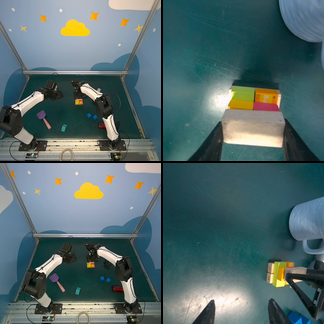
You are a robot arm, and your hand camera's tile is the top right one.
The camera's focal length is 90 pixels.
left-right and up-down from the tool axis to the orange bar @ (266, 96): Right: 0.02 m; up: 0.01 m
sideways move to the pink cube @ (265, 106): Right: 0.02 m
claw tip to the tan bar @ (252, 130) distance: 0.01 m
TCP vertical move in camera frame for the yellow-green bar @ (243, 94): Up
